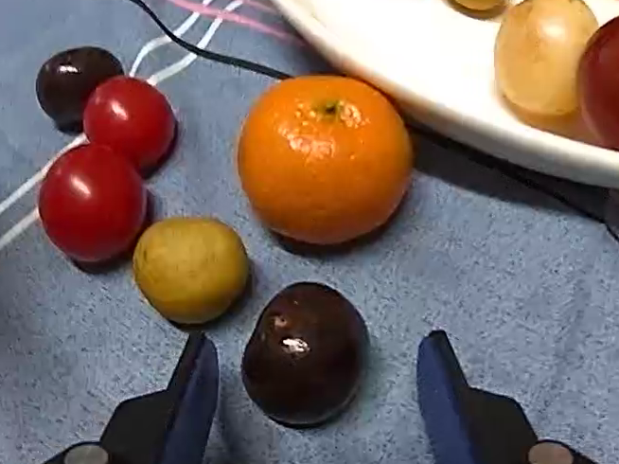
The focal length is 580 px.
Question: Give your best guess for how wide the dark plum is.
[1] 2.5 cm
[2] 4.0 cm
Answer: 1

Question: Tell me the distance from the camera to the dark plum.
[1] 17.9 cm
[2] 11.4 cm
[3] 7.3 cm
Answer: 2

